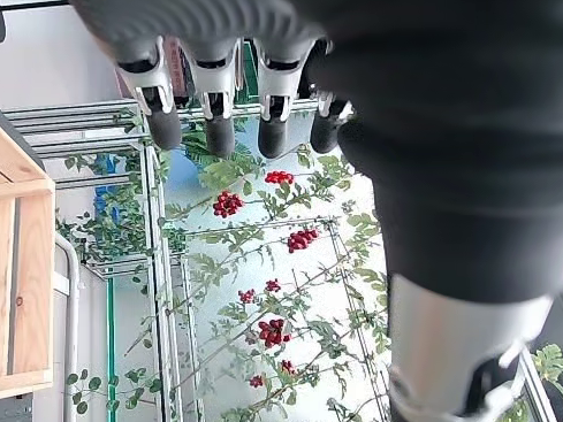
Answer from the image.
Tell me the distance from the camera to the point at <14, 238>. [inches]

21.6in

Let me know the depth of the point at <434, 412>. [inches]

3.4in

So how far away from us is the point at <496, 248> in this picture in inches?

2.6in

What depth would a depth sensor at the camera report for the point at <156, 244> in inches?

39.3in

ok so the point at <287, 21> and the point at <167, 371>, which one is further away from the camera in this shot

the point at <167, 371>

camera to the point at <334, 79> distance pls
[inches]

3.0in

Quick check: how far is the point at <156, 244> from the point at <434, 412> in inches?

39.2in

Say how far the point at <496, 248> is from the point at <287, 21>. [inches]

2.5in

